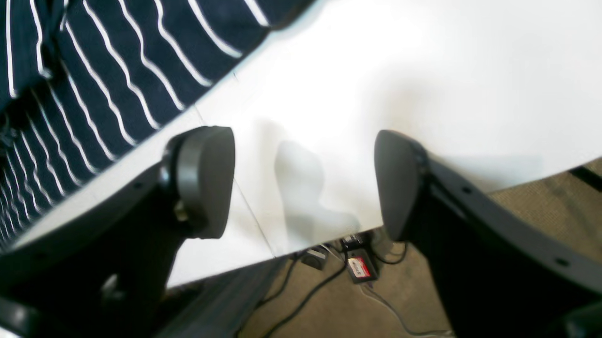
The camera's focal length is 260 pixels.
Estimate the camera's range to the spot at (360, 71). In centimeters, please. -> 13.5
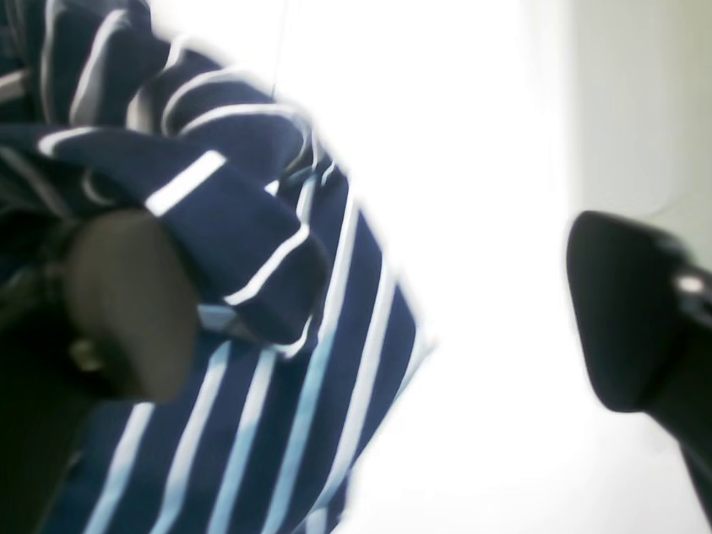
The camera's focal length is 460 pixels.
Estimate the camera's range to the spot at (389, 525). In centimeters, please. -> 32.9
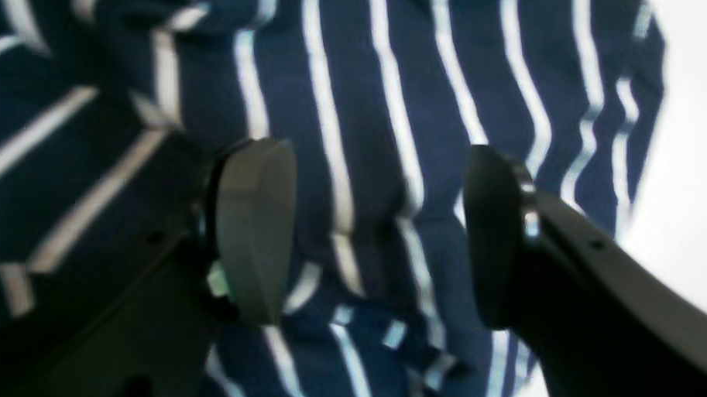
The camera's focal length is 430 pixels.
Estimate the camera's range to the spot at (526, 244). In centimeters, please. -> 8.0
